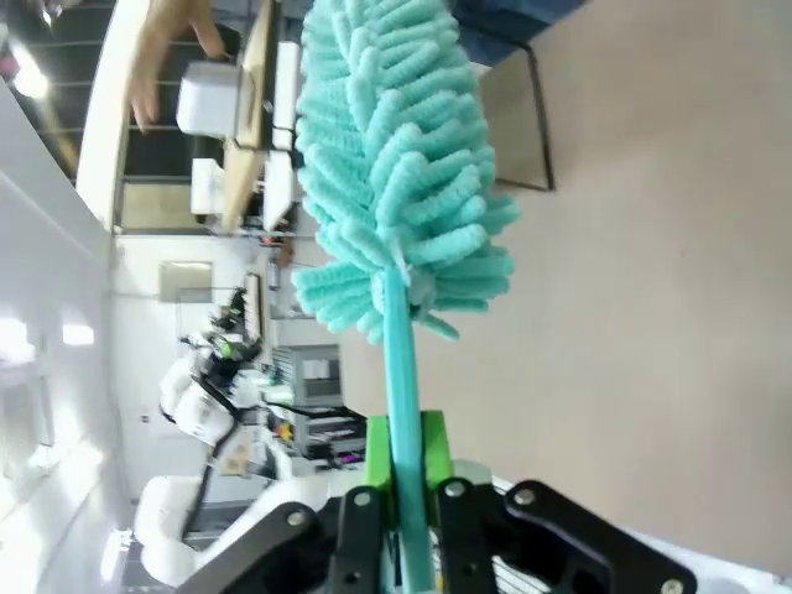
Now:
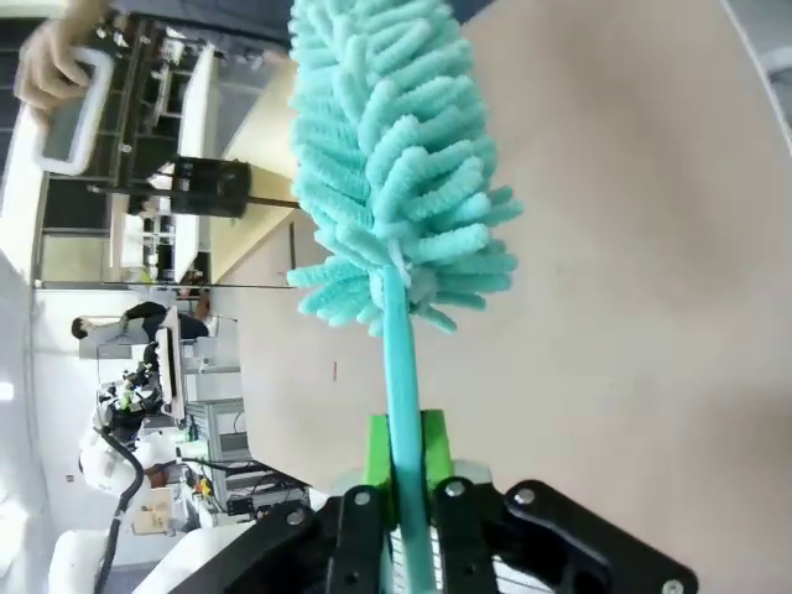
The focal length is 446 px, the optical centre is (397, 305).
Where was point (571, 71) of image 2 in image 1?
[706, 62]
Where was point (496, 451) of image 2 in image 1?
[613, 419]
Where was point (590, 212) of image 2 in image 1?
[722, 202]
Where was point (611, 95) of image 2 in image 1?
[746, 93]
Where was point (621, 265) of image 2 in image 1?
[748, 257]
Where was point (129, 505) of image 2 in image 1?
[221, 451]
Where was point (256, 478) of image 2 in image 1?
[336, 424]
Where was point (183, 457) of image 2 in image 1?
[267, 401]
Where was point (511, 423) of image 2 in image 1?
[630, 394]
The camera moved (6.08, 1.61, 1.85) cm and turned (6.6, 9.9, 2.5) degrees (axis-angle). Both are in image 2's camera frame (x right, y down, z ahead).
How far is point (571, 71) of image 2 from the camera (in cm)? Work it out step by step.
Match in image 1: (706, 62)
Lens distortion: too large to triangulate
Estimated depth: about 34.5 cm
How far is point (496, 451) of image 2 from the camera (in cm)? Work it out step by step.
Match in image 1: (613, 419)
Lens distortion: too large to triangulate
Estimated depth: about 43.2 cm
